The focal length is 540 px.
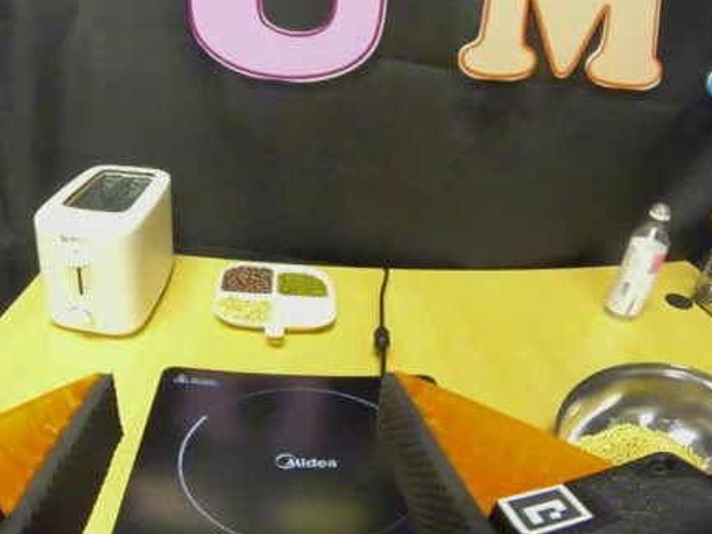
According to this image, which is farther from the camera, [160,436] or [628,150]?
[628,150]

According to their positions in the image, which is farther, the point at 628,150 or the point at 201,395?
the point at 628,150

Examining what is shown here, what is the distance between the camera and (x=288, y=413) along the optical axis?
448mm

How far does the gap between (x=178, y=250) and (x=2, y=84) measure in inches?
15.38

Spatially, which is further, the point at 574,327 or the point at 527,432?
the point at 574,327

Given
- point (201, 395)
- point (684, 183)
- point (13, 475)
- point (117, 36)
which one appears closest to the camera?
point (13, 475)

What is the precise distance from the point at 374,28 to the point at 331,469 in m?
0.56

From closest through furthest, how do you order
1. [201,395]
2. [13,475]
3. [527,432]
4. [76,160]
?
[13,475]
[527,432]
[201,395]
[76,160]

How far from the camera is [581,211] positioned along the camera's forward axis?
2.534 feet

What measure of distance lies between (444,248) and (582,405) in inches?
15.01

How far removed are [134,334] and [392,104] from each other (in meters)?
0.46

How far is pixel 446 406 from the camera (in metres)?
0.14

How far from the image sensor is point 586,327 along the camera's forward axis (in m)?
0.70

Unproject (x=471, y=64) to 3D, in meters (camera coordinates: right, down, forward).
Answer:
(0.159, -0.285, 0.623)

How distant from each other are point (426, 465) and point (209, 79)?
0.64 metres

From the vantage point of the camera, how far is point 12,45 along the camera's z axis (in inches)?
21.85

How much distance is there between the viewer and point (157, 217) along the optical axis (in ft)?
1.95

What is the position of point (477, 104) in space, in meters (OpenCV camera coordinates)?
(0.170, -0.237, 0.662)

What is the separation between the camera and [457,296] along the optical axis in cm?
76.2

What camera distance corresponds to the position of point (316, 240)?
763 mm

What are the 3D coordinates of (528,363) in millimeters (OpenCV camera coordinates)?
(216, 145, 627)

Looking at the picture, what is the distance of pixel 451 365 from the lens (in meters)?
0.62

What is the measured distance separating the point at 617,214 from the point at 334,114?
0.50 m
